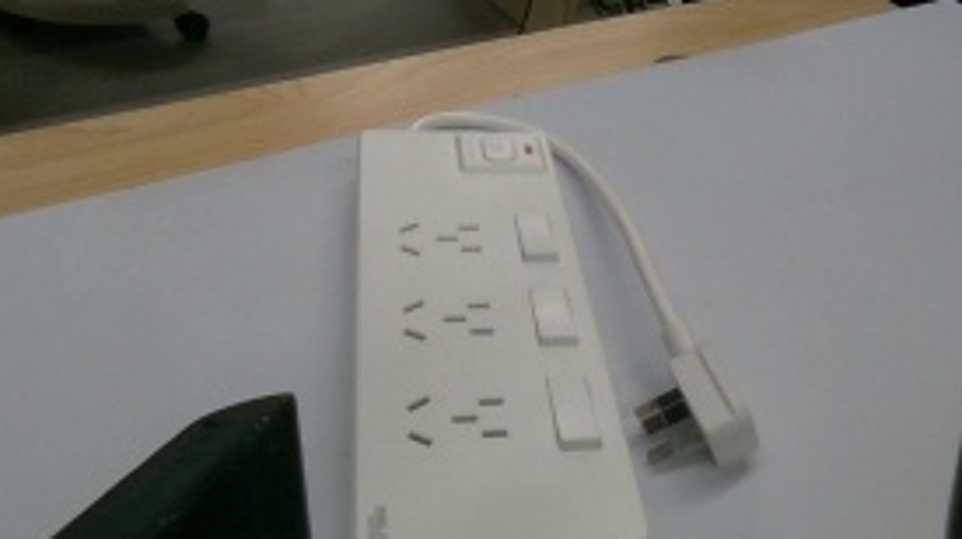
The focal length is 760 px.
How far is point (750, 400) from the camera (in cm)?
29.4
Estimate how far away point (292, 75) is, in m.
1.63
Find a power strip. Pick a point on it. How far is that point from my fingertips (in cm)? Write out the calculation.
Where the fingertips would meet: pixel (618, 425), depth: about 11.2 cm
Power strip: pixel (494, 477), depth: about 22.9 cm
Forward = object depth - fingertip depth = 22.9 - 11.2 = 11.7 cm
Right of the fingertips: about -2.6 cm
Down from the fingertips: about 2.3 cm
Distance = sqrt(forward^2 + right^2 + down^2) = sqrt(11.7^2 + (-2.6)^2 + 2.3^2) = 12.2 cm
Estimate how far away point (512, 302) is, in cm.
27.8
